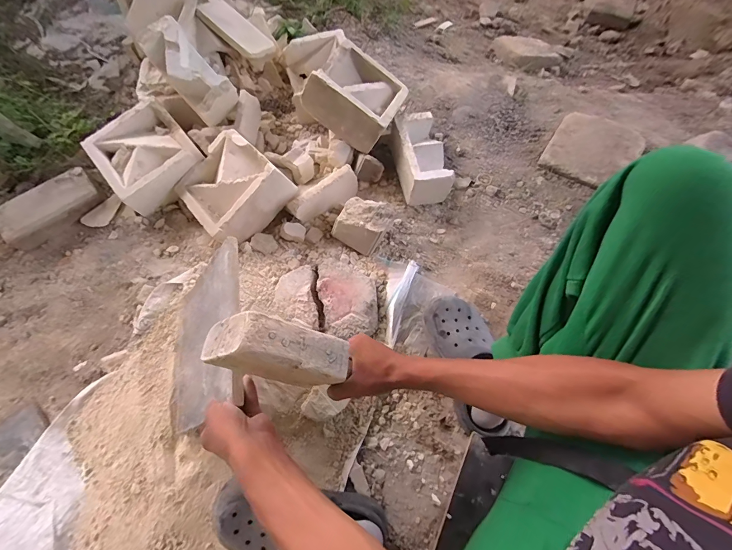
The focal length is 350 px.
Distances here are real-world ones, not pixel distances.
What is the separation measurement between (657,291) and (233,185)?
73.9cm

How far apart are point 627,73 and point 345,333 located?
1.509 meters

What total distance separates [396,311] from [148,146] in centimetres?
66.3

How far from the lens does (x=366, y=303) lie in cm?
70.2

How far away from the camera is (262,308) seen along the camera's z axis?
0.708 meters

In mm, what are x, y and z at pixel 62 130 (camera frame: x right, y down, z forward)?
(-714, -339, 828)

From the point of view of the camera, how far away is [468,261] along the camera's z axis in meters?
0.808

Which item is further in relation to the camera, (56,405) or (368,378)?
(56,405)

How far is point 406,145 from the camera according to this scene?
2.699 ft

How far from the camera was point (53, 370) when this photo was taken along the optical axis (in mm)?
706

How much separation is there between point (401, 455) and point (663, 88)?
1.453 meters

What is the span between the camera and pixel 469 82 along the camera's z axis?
103.7 centimetres

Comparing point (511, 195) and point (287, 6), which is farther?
point (287, 6)

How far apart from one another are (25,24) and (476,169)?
1451mm

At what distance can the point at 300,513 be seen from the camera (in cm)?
33.6

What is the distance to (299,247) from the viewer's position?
80.2 cm

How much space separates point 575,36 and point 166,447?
196.4 cm

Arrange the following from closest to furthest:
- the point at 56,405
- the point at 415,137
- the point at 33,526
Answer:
the point at 33,526
the point at 56,405
the point at 415,137

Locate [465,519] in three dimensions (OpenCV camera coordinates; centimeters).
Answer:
(14.0, 34.2, 49.3)

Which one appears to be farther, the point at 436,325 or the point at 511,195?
the point at 511,195

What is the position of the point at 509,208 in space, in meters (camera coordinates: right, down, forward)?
(0.350, -0.162, 0.859)

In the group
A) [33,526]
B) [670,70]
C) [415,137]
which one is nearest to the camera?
[33,526]

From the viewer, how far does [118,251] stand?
80.5 cm
